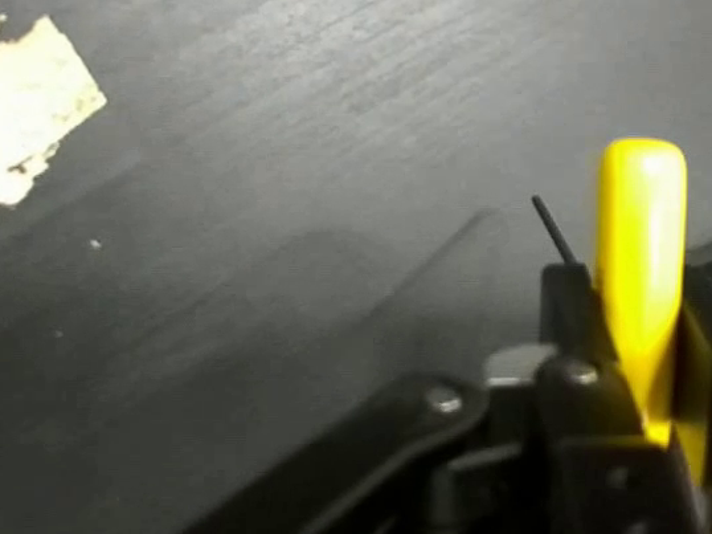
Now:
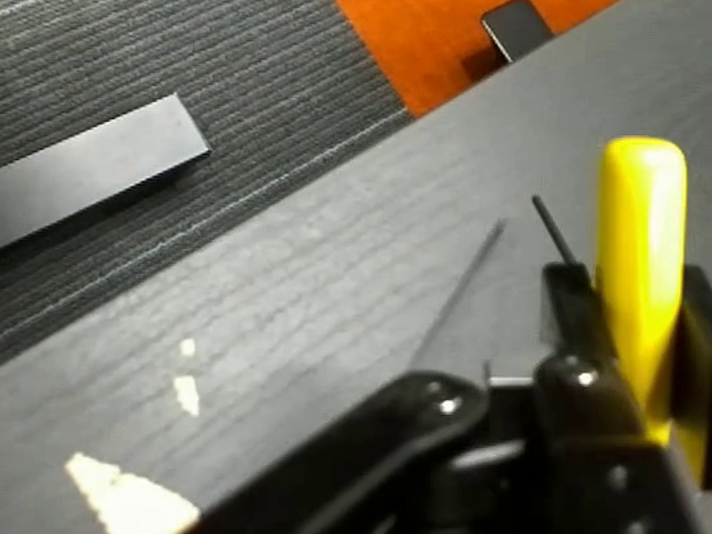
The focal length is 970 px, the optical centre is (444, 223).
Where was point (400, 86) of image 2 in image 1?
out of view
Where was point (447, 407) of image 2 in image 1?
on the gripper
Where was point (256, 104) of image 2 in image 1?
out of view
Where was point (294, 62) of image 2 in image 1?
out of view
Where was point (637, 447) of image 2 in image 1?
on the gripper
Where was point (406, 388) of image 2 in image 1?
on the gripper
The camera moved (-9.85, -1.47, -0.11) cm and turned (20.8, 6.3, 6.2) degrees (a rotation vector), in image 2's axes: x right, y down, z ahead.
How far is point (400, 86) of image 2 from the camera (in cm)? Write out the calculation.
In image 1: out of view, so can't triangulate
Depth by eye: about 124.5 cm
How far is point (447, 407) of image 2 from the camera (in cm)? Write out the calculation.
In image 1: it moves with the camera, so can't triangulate
Depth by eye: about 11.7 cm
